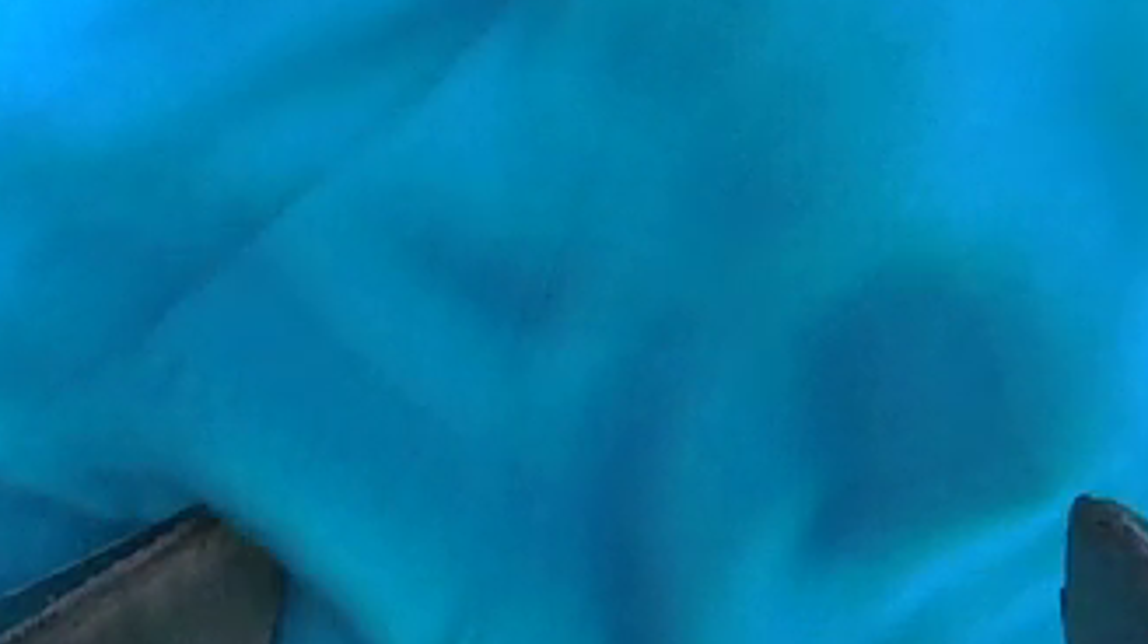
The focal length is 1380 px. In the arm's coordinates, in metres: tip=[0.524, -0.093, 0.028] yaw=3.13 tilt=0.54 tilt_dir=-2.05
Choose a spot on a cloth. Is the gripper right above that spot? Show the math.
Cloth: at (628, 71)
Where the gripper would land: (662, 515)
Offset right in the image ≈ -0.002 m
Offset up in the image ≈ 0.047 m
Image right, in the arm's axes = (cos(yaw), sin(yaw)) = (cos(3.13), sin(3.13)) = (-1.000, 0.012)
Image up, in the arm's axes = (-sin(yaw), cos(yaw)) = (-0.012, -1.000)
Move = offset right · image right + offset up · image up = -0.002 · (-1.000, 0.012) + 0.047 · (-0.012, -1.000) = (0.001, -0.047) m
New position = tip + move = (0.524, -0.093) + (0.001, -0.047) = (0.525, -0.140) m
Distance to move = √(0.001² + (-0.047)²) = 0.047 m
Lined up (within 0.02 m)? 0.047 ≥ 0.02, so no
